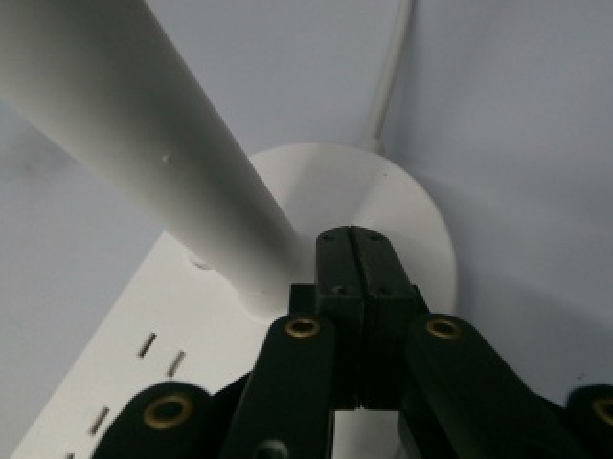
Weighing the slanted stem at (121, 123) against the spot at pixel (558, 337) for camera distance, the nearer is the slanted stem at (121, 123).
Measured in 3D, the distance from the spot at pixel (558, 337) to the slanted stem at (121, 123) is 0.128 m.
The spot at pixel (403, 295) is at a depth of 0.072 m.
The real-world distance between the spot at pixel (562, 23) and the spot at pixel (433, 153) is approximately 0.079 m.
The camera sees the spot at pixel (562, 23) at a depth of 0.169 m.
Comparing the spot at pixel (433, 153) with the spot at pixel (113, 184), the nearer to the camera is the spot at pixel (113, 184).
The camera sees the spot at pixel (265, 90) at a depth of 0.202 m.
